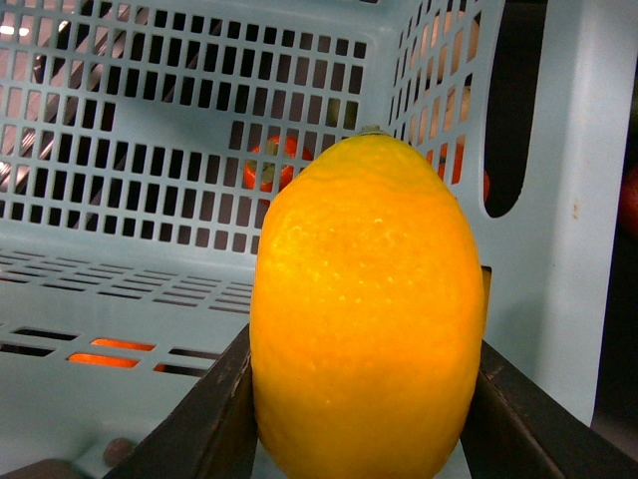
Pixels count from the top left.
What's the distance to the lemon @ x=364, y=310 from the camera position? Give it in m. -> 0.066 m
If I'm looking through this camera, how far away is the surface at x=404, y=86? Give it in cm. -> 26.9 cm
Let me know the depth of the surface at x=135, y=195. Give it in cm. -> 30.6 cm
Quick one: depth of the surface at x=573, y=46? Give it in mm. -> 112 mm
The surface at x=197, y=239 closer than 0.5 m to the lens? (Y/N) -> Y
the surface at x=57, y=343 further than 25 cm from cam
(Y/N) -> N
